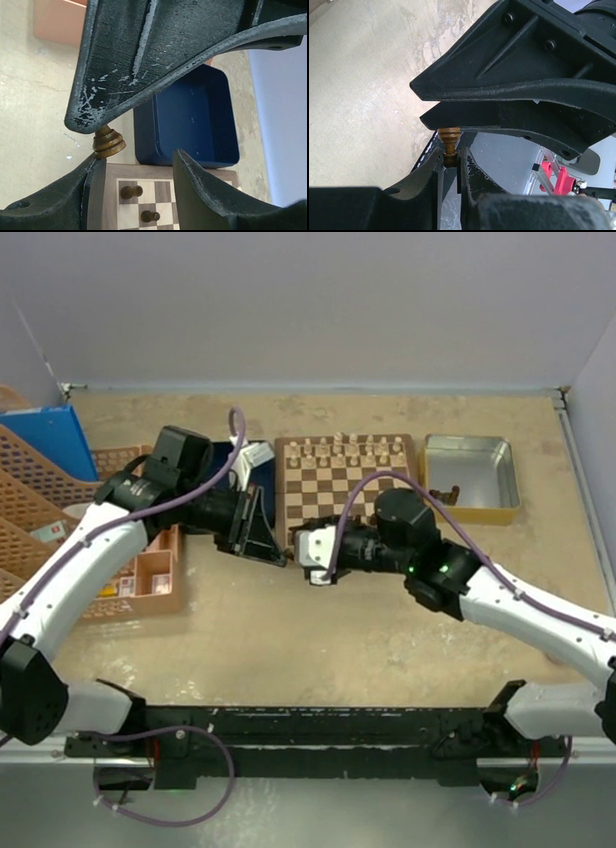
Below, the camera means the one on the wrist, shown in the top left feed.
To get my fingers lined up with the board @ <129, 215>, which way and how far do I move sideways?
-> 1.4 centimeters left
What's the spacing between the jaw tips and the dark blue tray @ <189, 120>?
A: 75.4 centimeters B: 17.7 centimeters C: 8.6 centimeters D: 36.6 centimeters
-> D
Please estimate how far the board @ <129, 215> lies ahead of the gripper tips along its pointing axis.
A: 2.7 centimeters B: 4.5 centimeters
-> B
